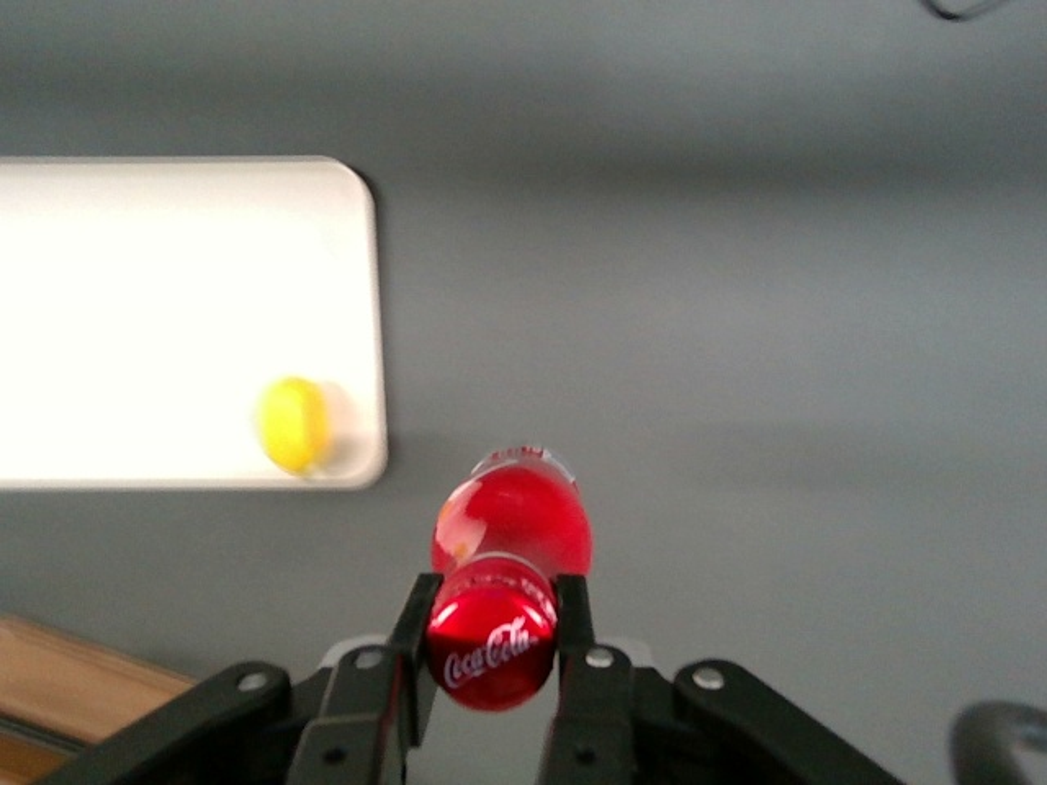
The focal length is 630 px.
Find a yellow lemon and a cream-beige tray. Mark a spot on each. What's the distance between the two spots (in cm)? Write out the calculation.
Yellow lemon: at (296, 422), depth ≈ 48.0 cm
Cream-beige tray: at (182, 246), depth ≈ 50.4 cm
Offset across the image ≈ 17.4 cm
Depth offset = 50.4 - 48.0 = 2.4 cm
Distance = √(offset across the image² + depth offset²) = √(17.4² + 2.4²) = 17.6 cm
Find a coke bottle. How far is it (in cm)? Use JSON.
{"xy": [499, 565], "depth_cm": 13.6}
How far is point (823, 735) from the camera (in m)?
0.087
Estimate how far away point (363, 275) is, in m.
0.507
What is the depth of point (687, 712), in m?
0.099
